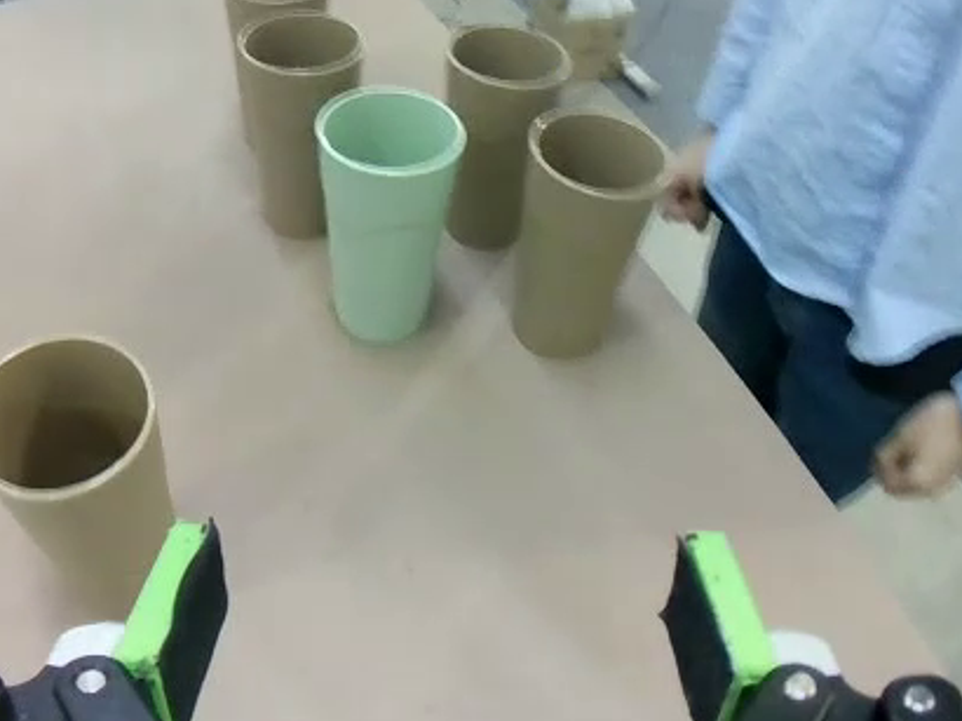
Not the length, the width: how wide is the mint cup @ column 390, row 142?
The real width of the mint cup @ column 390, row 142 is roughly 7.4 centimeters.

How long is the mint cup @ column 390, row 142 at its longest point?
The true length of the mint cup @ column 390, row 142, not its pixel size, is 17.6 centimeters.

Estimate the distance between the camera and the mint cup @ column 390, row 142.
From the viewpoint of this photo, the mint cup @ column 390, row 142 is 54.8 centimeters away.

What depth would a depth sensor at the camera report for the brown cup @ column 510, row 71?
The brown cup @ column 510, row 71 lies at roughly 60.7 centimeters from the camera.

